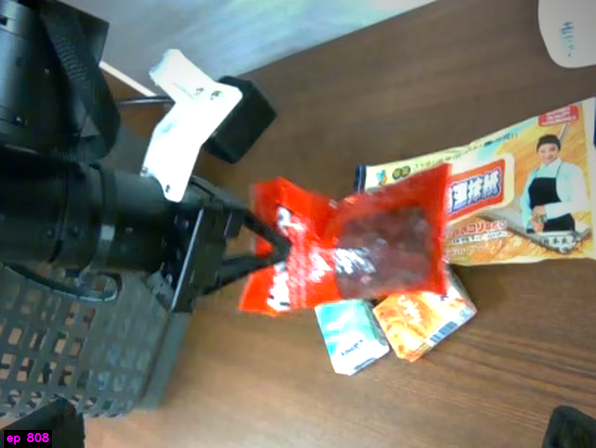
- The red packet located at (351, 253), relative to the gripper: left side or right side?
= right
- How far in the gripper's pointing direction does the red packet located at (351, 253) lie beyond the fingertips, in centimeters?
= 22.0
